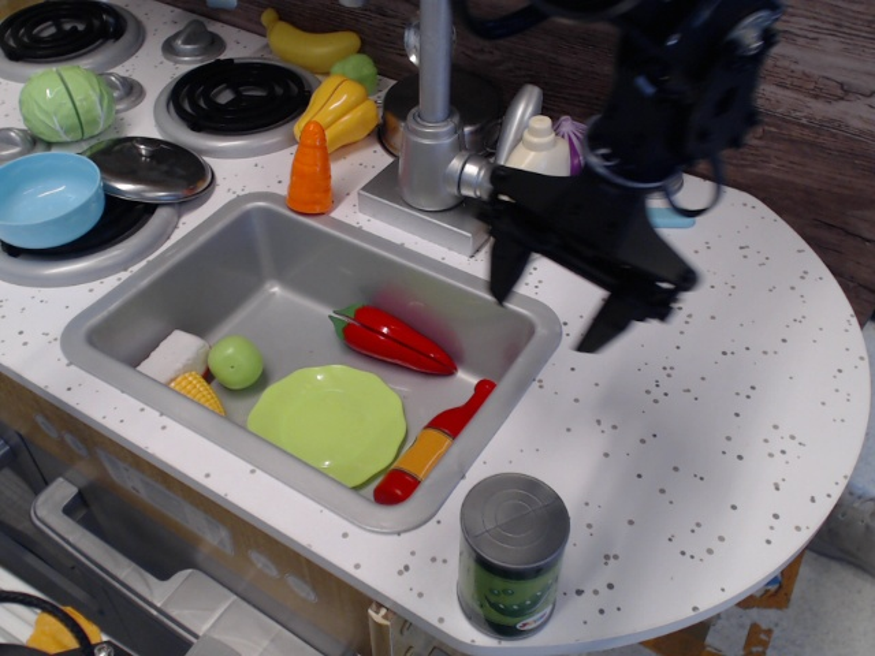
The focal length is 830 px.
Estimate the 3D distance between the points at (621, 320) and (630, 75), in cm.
11.7
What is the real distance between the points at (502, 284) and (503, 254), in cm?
2.2
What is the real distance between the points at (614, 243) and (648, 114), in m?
0.070
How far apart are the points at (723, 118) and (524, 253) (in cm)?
12.7
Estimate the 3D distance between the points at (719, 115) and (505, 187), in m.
0.102
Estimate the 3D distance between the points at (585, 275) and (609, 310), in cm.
2.0
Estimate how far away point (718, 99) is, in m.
0.291
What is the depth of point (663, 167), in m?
0.328
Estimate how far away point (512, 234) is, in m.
0.378
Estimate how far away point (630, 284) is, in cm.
37.0
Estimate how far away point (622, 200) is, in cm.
33.5
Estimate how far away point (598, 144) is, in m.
0.328
